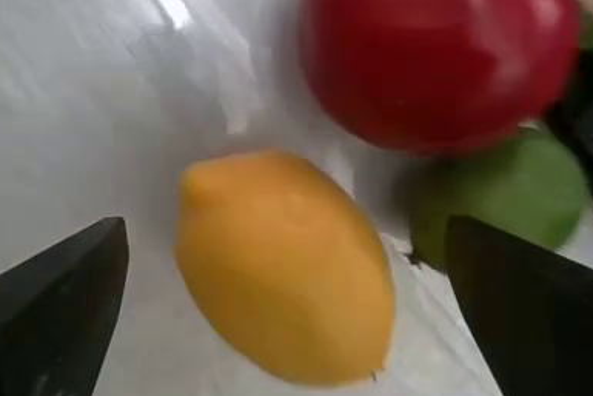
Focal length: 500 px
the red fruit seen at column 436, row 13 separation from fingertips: 6.2 cm
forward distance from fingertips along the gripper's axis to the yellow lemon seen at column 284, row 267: 1.2 cm
